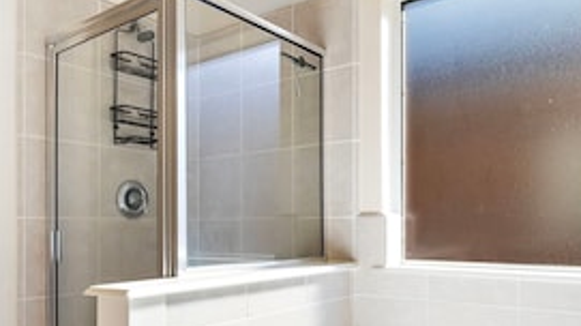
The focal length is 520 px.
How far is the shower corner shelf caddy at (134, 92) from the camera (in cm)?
181.2
